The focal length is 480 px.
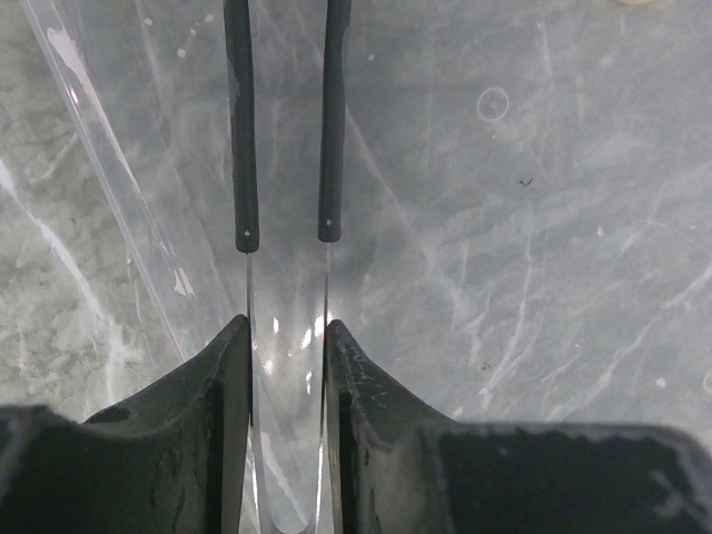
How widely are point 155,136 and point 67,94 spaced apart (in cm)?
2.9

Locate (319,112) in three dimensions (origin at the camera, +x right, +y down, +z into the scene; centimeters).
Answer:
(-1.2, -4.9, 15.3)

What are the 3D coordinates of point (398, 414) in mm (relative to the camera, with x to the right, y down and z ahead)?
(7, 23, 77)

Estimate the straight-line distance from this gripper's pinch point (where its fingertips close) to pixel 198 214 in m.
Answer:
0.050

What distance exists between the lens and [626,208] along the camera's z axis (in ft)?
0.589

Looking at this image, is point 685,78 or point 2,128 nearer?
point 2,128

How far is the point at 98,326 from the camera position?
16.6 cm

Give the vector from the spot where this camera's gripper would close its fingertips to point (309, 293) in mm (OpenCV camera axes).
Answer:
(3, -9, 26)

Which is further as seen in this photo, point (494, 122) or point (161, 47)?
point (494, 122)

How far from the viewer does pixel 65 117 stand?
0.467 ft

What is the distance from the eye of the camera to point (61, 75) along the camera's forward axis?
0.138 meters

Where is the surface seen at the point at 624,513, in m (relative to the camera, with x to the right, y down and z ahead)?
(0.017, 0.016, 0.032)

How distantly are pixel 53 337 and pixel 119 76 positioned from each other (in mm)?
96

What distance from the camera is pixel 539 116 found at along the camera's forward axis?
0.539 ft

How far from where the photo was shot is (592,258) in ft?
0.605

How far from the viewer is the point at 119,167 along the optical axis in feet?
0.491

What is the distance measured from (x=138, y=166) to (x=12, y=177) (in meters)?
0.041

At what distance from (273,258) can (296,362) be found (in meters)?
0.042

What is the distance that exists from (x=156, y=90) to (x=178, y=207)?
0.037 m

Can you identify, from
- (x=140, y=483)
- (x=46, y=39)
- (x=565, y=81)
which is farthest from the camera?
(x=565, y=81)

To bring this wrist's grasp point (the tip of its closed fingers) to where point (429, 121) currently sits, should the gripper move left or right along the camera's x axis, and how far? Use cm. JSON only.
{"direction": "right", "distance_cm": 4.4}

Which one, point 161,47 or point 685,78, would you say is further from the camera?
point 685,78

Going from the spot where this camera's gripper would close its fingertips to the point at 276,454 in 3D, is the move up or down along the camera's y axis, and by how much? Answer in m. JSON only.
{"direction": "down", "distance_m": 0.059}

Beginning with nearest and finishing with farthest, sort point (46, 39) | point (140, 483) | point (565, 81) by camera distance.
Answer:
1. point (140, 483)
2. point (46, 39)
3. point (565, 81)

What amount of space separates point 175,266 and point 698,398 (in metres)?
0.219

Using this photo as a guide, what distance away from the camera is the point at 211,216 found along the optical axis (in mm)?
159

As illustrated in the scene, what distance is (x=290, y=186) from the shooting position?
6.30 inches
